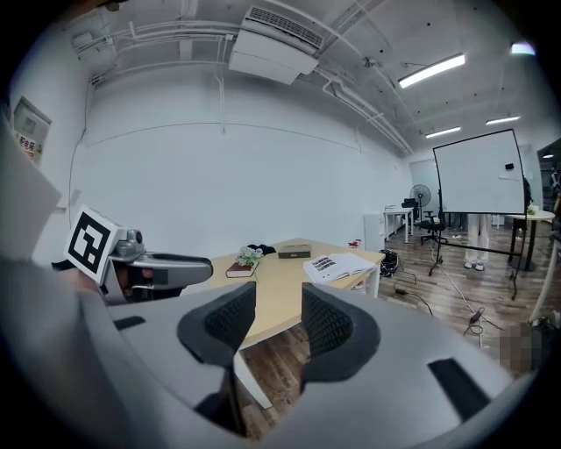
the spot at pixel x=394, y=206 depth value ... 295.1 cm
deeper of the spot at pixel x=210, y=236 and the spot at pixel x=202, y=274 ... the spot at pixel x=210, y=236
lens-to-spot at pixel x=357, y=200 distance ... 225.4 cm
farther one between the spot at pixel x=266, y=249 and the spot at pixel x=266, y=137 ... the spot at pixel x=266, y=137
the spot at pixel x=202, y=274 ↔ the spot at pixel x=266, y=249 distance ... 103.0 cm
